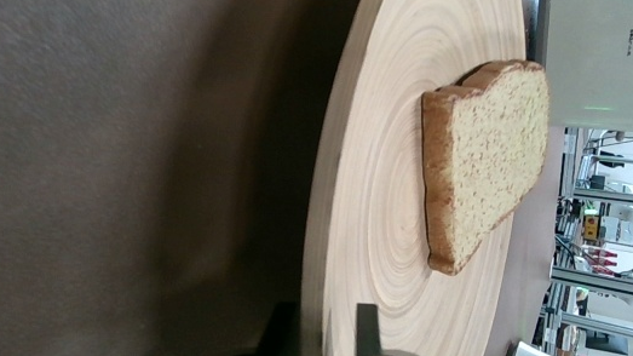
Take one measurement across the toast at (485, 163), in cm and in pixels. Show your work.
Real span ≈ 11.3 cm
Edge pixels: (483, 64), (487, 236)
Span in pixels = √((487 - 483)² + (236 - 64)²) = 172 px
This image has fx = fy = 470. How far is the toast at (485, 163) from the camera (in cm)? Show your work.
Depth = focal length · real span / span in pixels = 470 · 11.3 / 172 = 30.9 cm
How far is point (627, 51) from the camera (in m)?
0.58
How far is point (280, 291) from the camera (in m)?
0.18
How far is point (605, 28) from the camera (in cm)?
58.5
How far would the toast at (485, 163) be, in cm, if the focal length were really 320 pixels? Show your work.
Depth = focal length · real span / span in pixels = 320 · 11.3 / 172 = 21.0 cm
